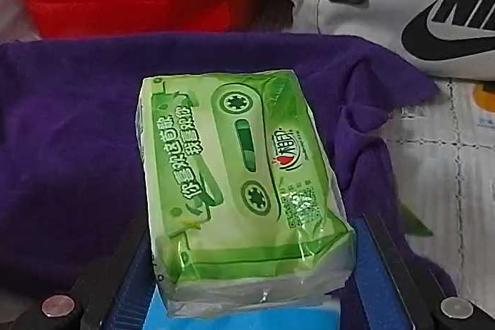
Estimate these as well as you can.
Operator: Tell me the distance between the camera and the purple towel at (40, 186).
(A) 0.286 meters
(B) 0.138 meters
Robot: A
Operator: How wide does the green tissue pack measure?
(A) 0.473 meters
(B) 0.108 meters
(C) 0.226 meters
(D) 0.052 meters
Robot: D
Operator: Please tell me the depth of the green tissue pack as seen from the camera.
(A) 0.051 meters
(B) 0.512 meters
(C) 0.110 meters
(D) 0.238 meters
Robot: C
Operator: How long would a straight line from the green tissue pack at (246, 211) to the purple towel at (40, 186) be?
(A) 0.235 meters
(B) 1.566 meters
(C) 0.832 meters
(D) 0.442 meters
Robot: A
